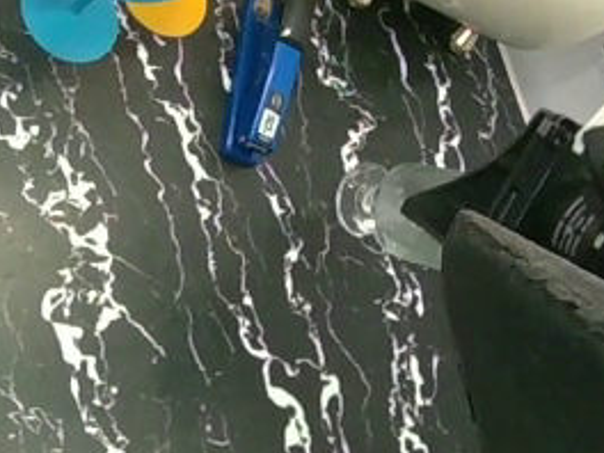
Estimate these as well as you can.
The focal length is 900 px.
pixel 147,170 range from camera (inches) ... 24.4
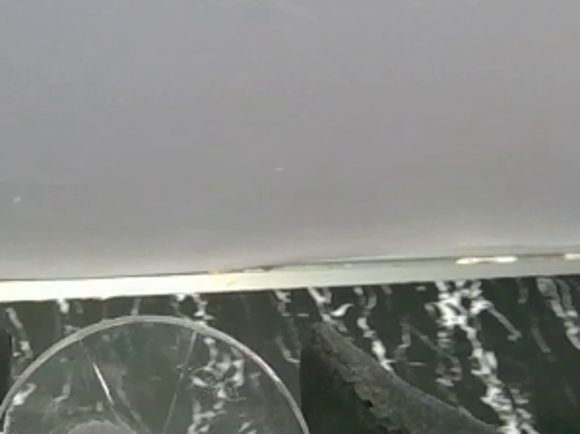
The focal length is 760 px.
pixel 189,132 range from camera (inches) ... 19.9
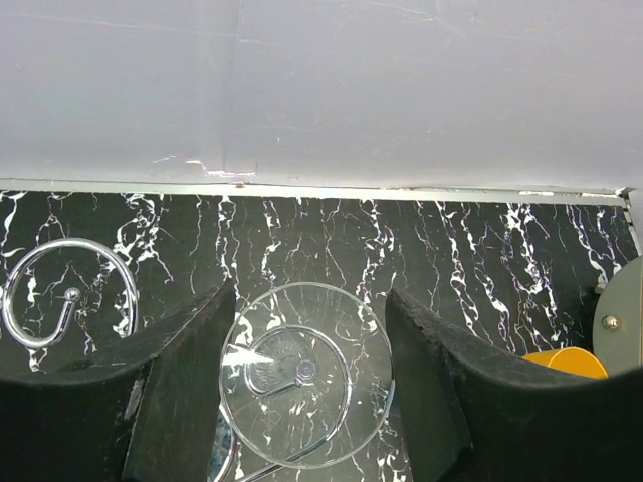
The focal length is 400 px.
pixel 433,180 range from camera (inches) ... 24.8
